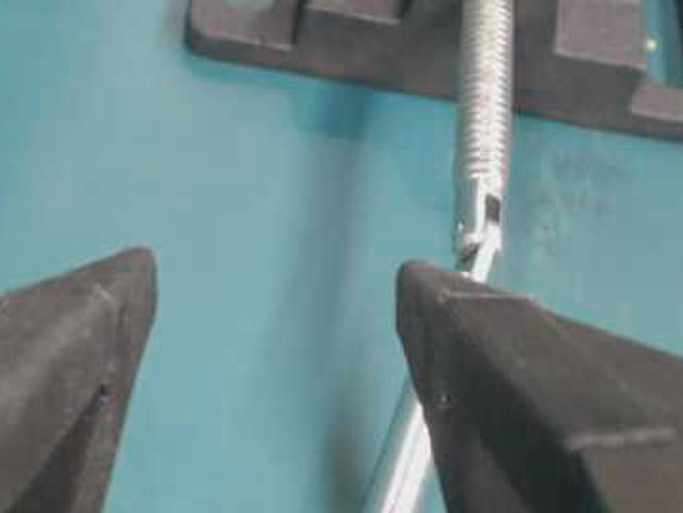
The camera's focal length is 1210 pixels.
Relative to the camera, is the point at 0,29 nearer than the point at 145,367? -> no
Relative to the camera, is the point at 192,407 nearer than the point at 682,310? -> yes
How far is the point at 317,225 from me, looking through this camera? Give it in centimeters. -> about 32 centimeters
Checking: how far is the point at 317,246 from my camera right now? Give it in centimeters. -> about 31 centimeters
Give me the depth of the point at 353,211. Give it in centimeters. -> about 32 centimeters
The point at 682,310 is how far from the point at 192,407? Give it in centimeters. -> about 13 centimeters
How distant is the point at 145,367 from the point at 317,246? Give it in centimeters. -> about 6 centimeters
